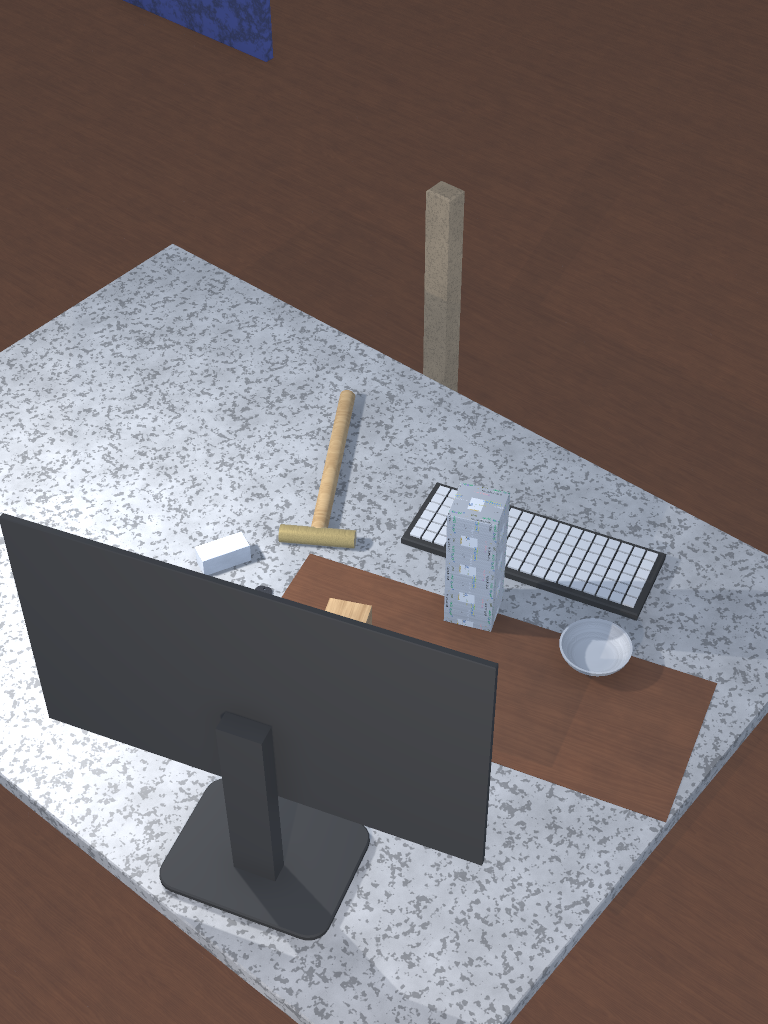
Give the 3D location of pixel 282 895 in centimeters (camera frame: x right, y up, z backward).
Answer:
(-12.0, -45.3, -184.6)

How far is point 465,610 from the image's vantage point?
7.000 ft

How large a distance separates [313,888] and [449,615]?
0.460m

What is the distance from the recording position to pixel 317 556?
2.252 m

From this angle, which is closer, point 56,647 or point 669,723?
point 56,647

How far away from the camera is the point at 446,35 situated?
515.0cm

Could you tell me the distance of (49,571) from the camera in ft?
5.425

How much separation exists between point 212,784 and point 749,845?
1354mm

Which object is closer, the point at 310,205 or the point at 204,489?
the point at 204,489

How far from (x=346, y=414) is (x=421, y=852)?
0.788 m

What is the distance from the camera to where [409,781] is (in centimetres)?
165.7

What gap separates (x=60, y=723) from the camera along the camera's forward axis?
204.1 centimetres

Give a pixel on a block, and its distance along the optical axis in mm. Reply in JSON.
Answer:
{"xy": [223, 553], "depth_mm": 2214}

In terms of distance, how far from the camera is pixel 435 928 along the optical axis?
71.87 inches

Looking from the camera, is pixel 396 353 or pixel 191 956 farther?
pixel 396 353

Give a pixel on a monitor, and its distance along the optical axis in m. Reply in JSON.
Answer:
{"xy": [261, 721], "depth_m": 1.689}

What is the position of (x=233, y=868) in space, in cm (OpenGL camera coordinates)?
(-18.0, -42.7, -187.3)

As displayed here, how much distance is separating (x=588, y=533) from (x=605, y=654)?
21.8cm

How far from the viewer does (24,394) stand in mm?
2512
